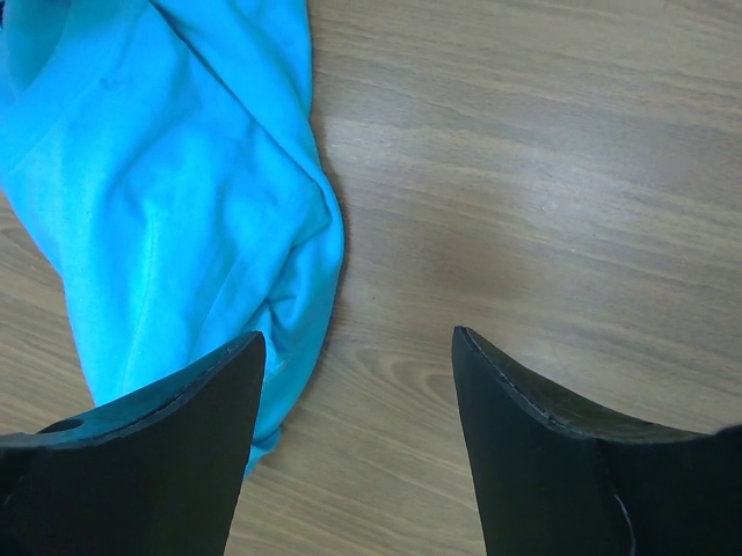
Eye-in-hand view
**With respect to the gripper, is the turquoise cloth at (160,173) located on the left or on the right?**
Left, no doubt.

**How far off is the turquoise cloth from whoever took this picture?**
The camera is 8.4 inches from the turquoise cloth.

